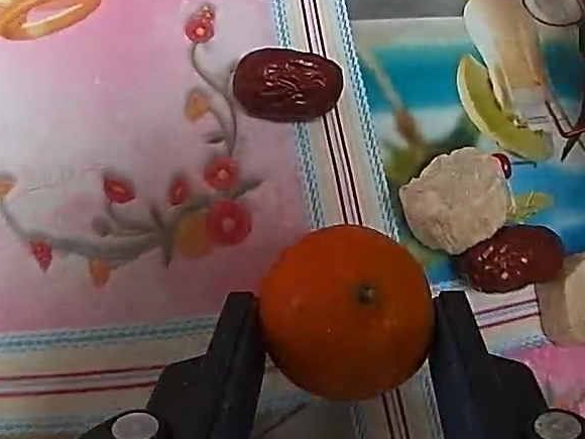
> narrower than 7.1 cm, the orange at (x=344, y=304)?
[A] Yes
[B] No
A
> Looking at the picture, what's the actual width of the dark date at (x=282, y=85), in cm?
1.9 cm
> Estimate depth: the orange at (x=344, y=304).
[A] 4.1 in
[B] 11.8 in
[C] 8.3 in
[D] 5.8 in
A
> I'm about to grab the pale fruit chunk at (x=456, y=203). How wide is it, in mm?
27 mm
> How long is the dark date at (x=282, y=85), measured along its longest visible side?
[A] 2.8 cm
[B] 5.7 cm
A
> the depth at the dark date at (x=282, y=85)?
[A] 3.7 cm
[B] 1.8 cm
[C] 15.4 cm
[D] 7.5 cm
C
